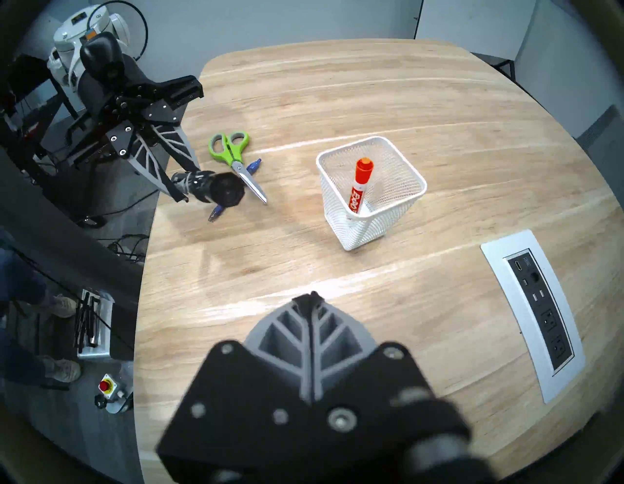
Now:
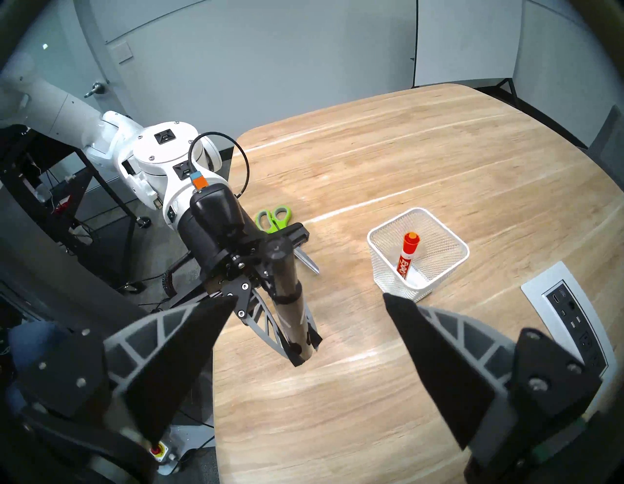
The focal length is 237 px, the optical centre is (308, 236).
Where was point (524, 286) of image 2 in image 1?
[484, 245]
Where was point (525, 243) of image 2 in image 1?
[493, 204]
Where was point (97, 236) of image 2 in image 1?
[62, 167]
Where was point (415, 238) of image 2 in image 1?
[369, 164]
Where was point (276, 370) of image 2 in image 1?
[204, 298]
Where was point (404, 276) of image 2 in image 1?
[353, 211]
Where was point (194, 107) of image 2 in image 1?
[175, 35]
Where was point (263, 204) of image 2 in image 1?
[220, 128]
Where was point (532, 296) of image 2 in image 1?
[492, 258]
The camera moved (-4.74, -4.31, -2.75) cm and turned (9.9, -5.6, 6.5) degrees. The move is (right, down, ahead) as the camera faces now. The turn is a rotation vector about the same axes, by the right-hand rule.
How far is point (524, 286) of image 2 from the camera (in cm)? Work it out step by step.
In image 1: (484, 245)
Lens distortion: too large to triangulate
Depth ~ 32.4 cm
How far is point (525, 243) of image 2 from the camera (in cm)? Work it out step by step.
In image 1: (493, 204)
Lens distortion: too large to triangulate
Depth ~ 36.8 cm
